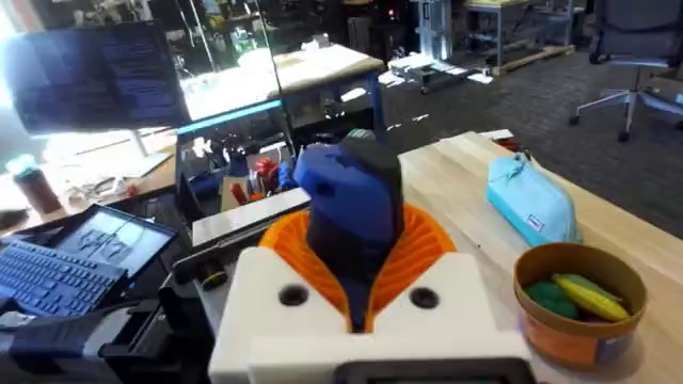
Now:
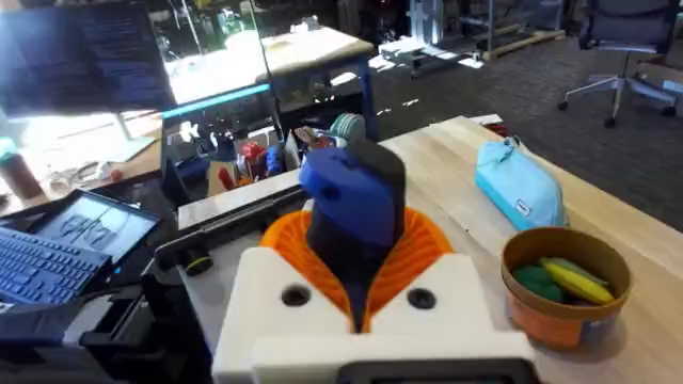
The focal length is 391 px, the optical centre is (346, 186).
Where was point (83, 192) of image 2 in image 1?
[100, 207]
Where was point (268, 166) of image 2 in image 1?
[280, 182]
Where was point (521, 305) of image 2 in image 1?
[534, 322]
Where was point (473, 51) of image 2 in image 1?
[482, 67]
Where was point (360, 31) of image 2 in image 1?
[369, 48]
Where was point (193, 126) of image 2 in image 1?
[206, 141]
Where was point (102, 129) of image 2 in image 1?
[119, 145]
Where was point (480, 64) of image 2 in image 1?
[490, 79]
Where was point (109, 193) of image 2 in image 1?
[125, 208]
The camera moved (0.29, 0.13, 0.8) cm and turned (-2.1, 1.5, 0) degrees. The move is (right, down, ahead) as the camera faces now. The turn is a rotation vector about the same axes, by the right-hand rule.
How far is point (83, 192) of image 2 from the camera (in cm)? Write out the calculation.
Same point in image 1: (100, 207)
Lens distortion: small
Without the rotation = (100, 207) rotated by (2.1, -1.5, 0) degrees = (86, 193)
Disparity in x = 86 - 83 = 3 px, too small to triangulate
Depth ~ 100.2 cm
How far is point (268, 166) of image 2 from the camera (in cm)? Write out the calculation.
Same point in image 1: (280, 182)
Lens distortion: small
Without the rotation = (280, 182) rotated by (2.1, -1.5, 0) degrees = (269, 168)
Disparity in y = 168 - 166 = 2 px, too small to triangulate
Depth ~ 112.1 cm
